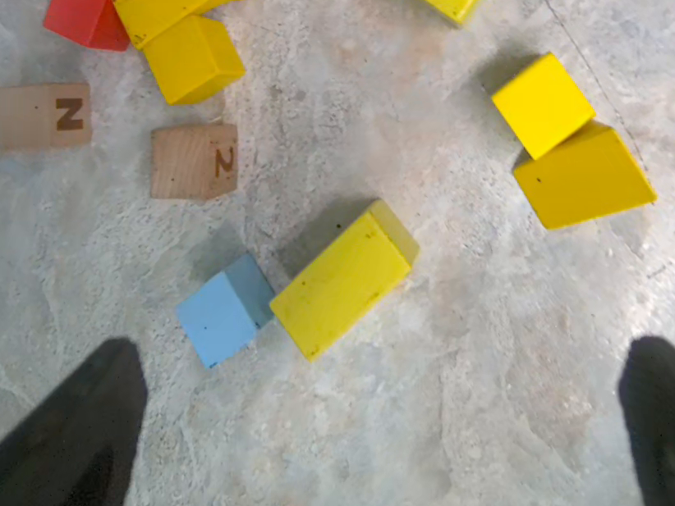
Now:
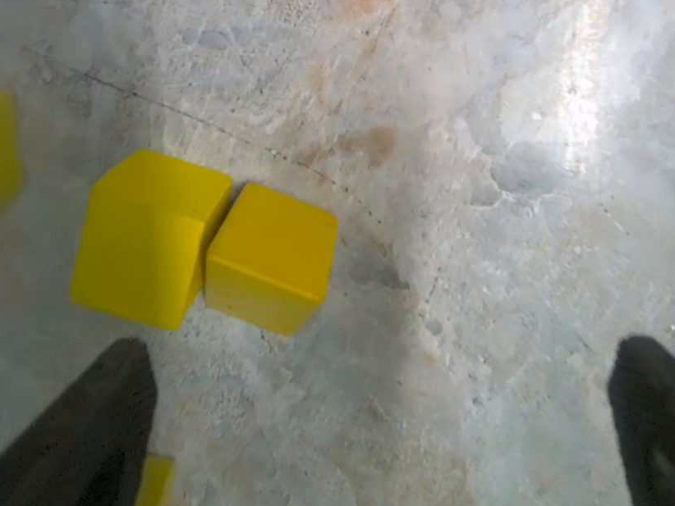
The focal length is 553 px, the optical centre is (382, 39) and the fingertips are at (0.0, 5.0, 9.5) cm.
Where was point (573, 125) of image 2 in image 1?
out of view
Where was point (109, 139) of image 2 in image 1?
[528, 37]
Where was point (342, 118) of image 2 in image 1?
[674, 126]
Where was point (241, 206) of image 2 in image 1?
[599, 126]
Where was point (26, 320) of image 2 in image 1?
[402, 100]
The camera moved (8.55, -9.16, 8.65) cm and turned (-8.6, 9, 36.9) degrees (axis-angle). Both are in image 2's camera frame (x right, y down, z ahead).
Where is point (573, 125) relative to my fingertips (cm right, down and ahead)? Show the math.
In image 1: out of view, so can't triangulate
Estimated depth ~ 16.3 cm
Right of the camera = (x - centre x) * depth / focal length = (573 - 382) * 16.3 / 553 = 5.6 cm
Down from the camera = (y - centre y) * depth / focal length = (125 - 39) * 16.3 / 553 = 2.5 cm
Offset = (right, down, depth) - fingertips = (5.6, 2.5, 16.3) - (0.0, 5.0, 9.5) = (5.6, -2.5, 6.8) cm
If I closed now, would that point be between the fingertips? no
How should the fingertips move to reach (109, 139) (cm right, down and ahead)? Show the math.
In image 1: (528, 37)
Lens distortion: small
With the camera's turn undone = (528, 37) rotated by (8.6, -9, -36.9) degrees = (390, -101)
Parallax in x = 390 - 109 = 281 px
Pixels from centre = 390 - 382 = 8 px
Depth = (focal length * move right - pixels from centre * move ahead) / parallax = (553 * 8.55 - 8 * 8.65) / 281 = (4728.15 - 69.2) / 281 = 4658.95 / 281 = 16.6 cm
Right of the camera ~ -8.2 cm
Down from the camera ~ 2.8 cm
Offset = (right, down, depth) - fingertips = (-8.2, 2.8, 16.6) - (0.0, 5.0, 9.5) = (-8.2, -2.2, 7.1) cm
If I closed now, would that point be between the fingertips? no
